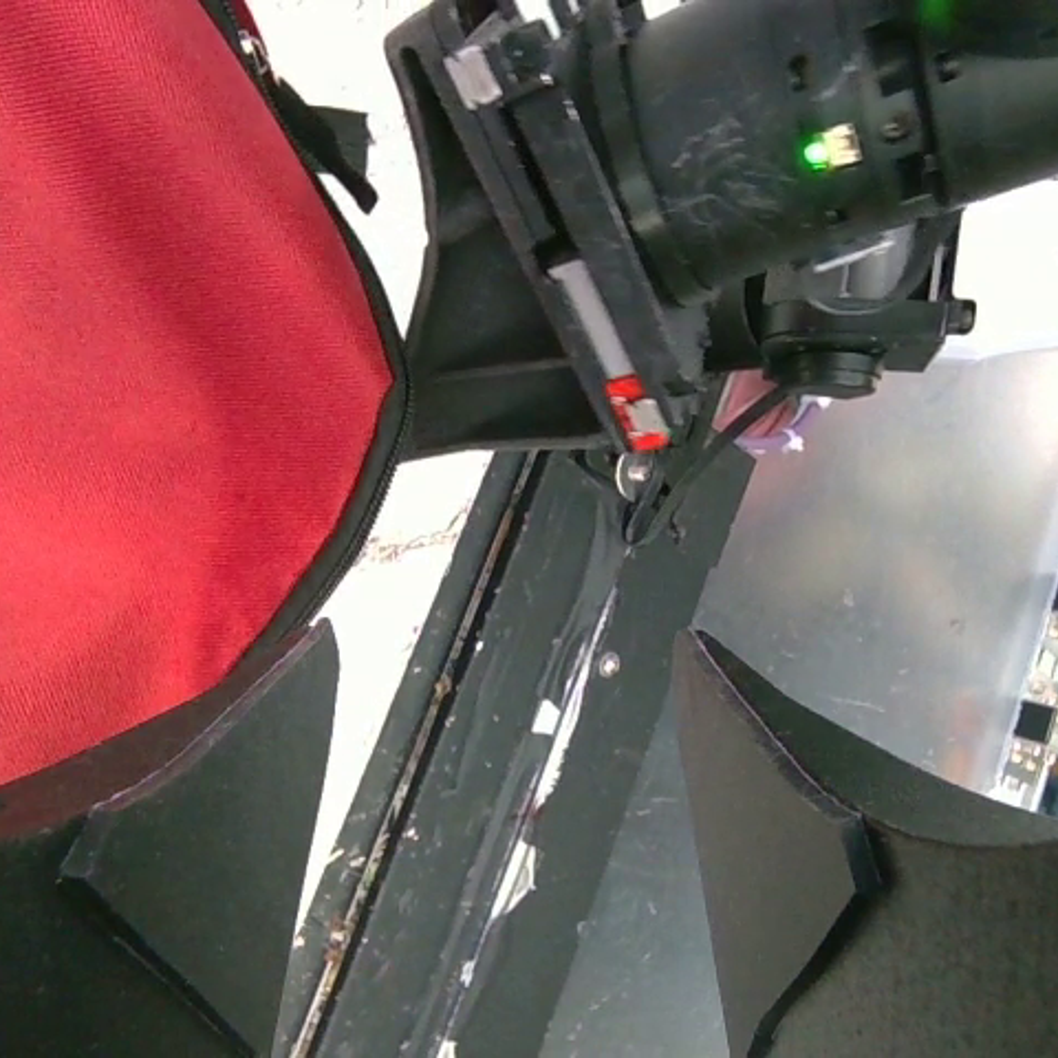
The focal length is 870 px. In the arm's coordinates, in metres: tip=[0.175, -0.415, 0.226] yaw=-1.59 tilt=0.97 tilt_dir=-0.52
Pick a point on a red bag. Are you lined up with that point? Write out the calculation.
Red bag: at (122, 386)
Going straight down, the gripper lands at: (301, 590)
Gap right in the image ≈ -0.040 m
Gap up in the image ≈ 0.053 m
Image right, in the arm's axes = (cos(yaw), sin(yaw)) = (cos(-1.59), sin(-1.59)) = (-0.019, -1.000)
Image up, in the arm's axes = (-sin(yaw), cos(yaw)) = (1.000, -0.019)
Move = gap right · image right + gap up · image up = -0.040 · (-0.019, -1.000) + 0.053 · (1.000, -0.019) = (0.054, 0.039) m
Goal = tip + move = (0.175, -0.415) + (0.054, 0.039) = (0.229, -0.376) m
Length of the move = √(0.054² + 0.039²) = 0.067 m
Lined up (within 0.02 m)? 0.067 ≥ 0.02, so no
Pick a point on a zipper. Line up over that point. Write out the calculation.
Zipper: at (250, 45)
Going straight down, the gripper lands at: (301, 590)
Gap right in the image ≈ -0.010 m
Gap up in the image ≈ 0.141 m
Image right, in the arm's axes = (cos(yaw), sin(yaw)) = (cos(-1.59), sin(-1.59)) = (-0.019, -1.000)
Image up, in the arm's axes = (-sin(yaw), cos(yaw)) = (1.000, -0.019)
Move = gap right · image right + gap up · image up = -0.010 · (-0.019, -1.000) + 0.141 · (1.000, -0.019) = (0.141, 0.007) m
Goal = tip + move = (0.175, -0.415) + (0.141, 0.007) = (0.316, -0.408) m
Length of the move = √(0.141² + 0.007²) = 0.141 m
Already lined up (within 0.02 m)? 0.141 ≥ 0.02, so no
